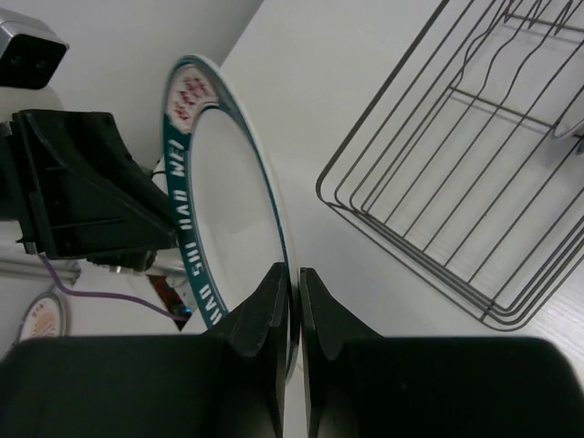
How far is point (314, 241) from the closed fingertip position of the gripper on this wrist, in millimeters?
378

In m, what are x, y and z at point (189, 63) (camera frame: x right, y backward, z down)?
(-0.055, -0.178, -0.080)

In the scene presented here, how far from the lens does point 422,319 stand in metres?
0.419

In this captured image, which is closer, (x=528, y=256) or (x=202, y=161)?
(x=202, y=161)

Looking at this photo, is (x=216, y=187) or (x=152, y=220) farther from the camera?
(x=152, y=220)

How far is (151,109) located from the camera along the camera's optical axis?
83.0 centimetres

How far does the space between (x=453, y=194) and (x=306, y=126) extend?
267 mm

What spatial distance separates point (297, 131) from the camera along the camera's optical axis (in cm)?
59.8

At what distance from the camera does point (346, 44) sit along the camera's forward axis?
59.0 cm

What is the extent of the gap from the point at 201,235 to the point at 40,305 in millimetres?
884

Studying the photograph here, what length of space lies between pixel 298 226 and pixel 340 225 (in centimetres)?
7.0

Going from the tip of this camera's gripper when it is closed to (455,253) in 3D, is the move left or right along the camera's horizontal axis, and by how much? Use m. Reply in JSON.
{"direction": "right", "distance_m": 0.184}

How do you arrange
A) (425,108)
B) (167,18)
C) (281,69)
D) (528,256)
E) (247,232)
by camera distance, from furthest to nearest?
(167,18) → (281,69) → (425,108) → (528,256) → (247,232)

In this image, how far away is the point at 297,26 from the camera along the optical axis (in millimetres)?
666

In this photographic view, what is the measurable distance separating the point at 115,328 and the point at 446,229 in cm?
65.1

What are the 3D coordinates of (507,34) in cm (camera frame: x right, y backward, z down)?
(26.6, -45.2, -24.1)

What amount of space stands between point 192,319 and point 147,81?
534 millimetres

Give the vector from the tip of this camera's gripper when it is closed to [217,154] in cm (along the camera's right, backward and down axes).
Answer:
(-4.4, -6.0, -6.2)

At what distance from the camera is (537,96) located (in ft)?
1.346

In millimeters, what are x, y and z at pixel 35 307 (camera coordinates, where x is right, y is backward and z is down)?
(-670, -901, 213)

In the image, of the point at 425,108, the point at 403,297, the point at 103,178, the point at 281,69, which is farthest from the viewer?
the point at 281,69

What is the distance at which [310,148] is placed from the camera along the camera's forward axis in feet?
1.881

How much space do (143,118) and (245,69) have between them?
28.5 centimetres

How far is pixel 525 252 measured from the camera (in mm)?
378

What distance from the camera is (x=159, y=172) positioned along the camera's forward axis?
76.7 cm

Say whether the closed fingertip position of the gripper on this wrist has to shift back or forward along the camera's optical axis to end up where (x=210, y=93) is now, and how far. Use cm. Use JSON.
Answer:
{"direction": "forward", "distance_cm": 3.5}

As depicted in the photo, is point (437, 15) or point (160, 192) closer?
point (160, 192)
